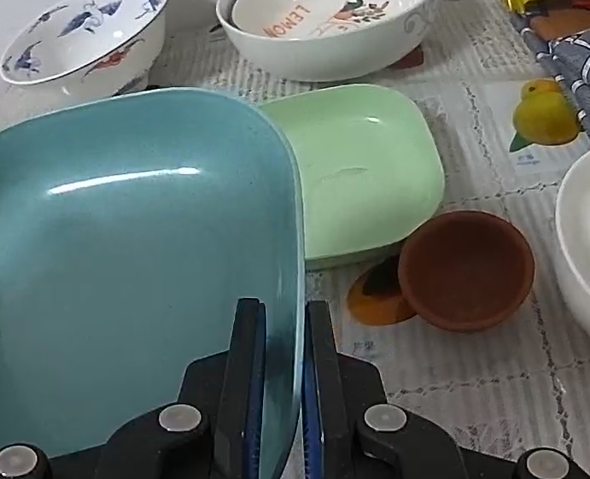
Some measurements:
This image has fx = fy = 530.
From where the picture was taken, the surface at (244, 372) is about 9 cm away.
From where the picture was taken, the surface at (554, 441) is about 22 cm away.
From where the picture was taken, the surface at (116, 192) is about 17 cm away.
From where the picture was taken, the surface at (93, 178) is about 17 cm away.
From where the picture was taken, the surface at (498, 86) is about 38 cm away.
